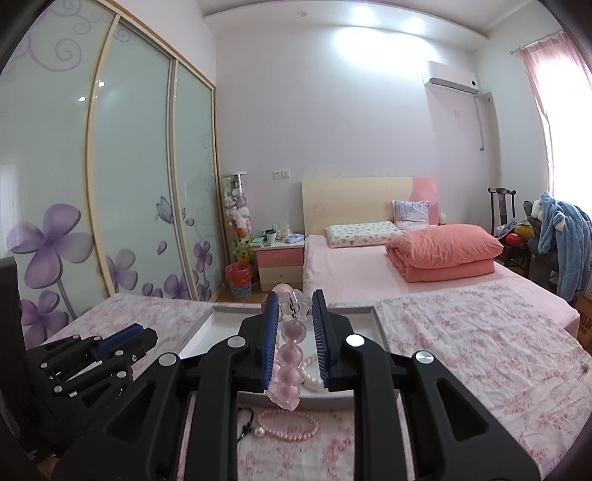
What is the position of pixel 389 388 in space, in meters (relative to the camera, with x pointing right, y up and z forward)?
(0.027, -0.043, 0.052)

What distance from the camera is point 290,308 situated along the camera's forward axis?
13.0cm

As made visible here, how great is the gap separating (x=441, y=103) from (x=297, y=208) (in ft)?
7.158

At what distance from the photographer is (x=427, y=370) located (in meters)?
0.057

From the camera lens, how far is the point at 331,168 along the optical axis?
87.60 inches

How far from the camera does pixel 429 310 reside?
1.305 feet

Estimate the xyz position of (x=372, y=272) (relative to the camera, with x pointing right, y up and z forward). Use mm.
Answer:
(476, -200, 1349)

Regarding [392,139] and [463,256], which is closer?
[463,256]

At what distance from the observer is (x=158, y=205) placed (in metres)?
1.327

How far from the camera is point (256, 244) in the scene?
6.863 ft

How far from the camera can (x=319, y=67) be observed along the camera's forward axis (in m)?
1.966

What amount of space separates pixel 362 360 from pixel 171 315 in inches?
20.37

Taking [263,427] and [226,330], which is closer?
[263,427]

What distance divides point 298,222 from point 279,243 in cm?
36.8

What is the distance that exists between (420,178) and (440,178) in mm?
307

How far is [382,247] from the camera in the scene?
1.751 metres

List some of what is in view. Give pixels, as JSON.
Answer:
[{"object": "pink pearl bracelet", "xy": [289, 425]}, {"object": "pink bead bracelet", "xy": [288, 364]}]

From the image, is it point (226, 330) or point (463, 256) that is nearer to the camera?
point (226, 330)
